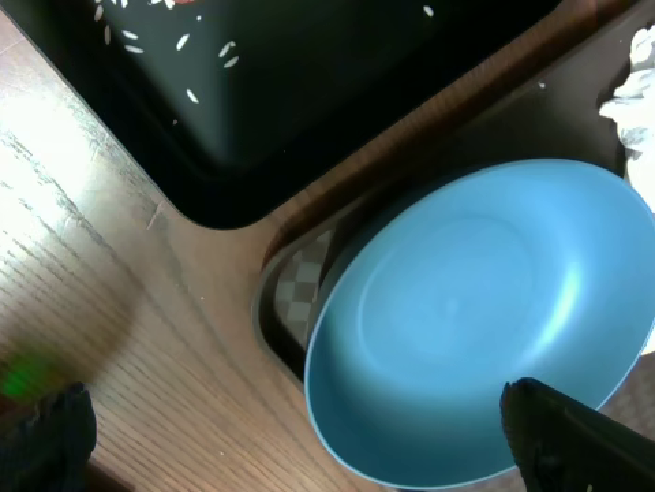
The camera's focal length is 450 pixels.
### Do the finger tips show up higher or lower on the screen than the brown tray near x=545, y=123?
lower

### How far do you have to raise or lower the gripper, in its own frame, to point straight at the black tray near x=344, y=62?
5.9 cm up

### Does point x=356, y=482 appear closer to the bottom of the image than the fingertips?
yes

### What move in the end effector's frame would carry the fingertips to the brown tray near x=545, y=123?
13.4 cm right; 2.8 cm up; 17.0 cm forward

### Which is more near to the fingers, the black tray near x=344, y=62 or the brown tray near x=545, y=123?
black tray

